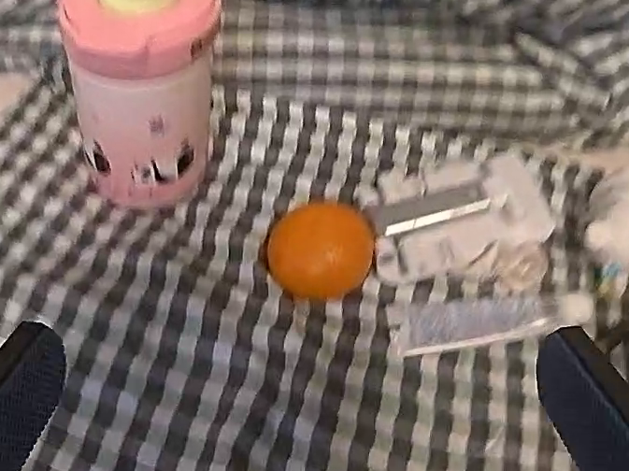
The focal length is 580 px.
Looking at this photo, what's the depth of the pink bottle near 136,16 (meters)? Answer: 0.261 m
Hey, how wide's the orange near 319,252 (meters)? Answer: 0.055 m
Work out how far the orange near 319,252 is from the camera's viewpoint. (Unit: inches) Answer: 11.3 in
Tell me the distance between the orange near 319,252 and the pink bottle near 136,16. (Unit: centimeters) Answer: 14.7 cm
